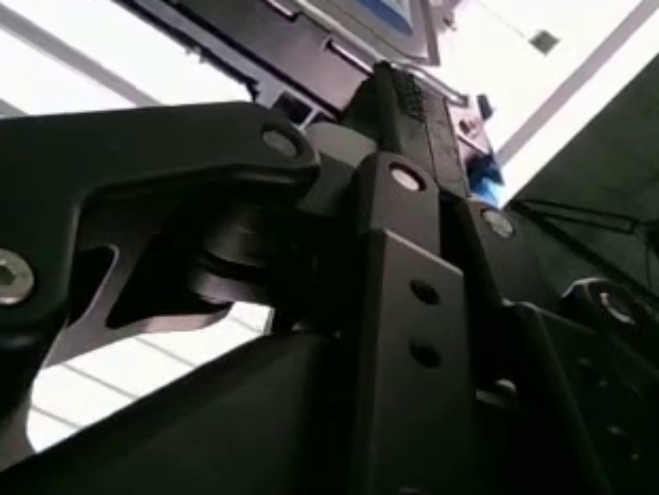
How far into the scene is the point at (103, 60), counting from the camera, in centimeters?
34.1 cm.
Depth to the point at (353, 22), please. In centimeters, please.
18.5 cm.
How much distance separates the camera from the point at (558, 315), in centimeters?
11.0 cm.
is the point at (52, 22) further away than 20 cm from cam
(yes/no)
Yes.
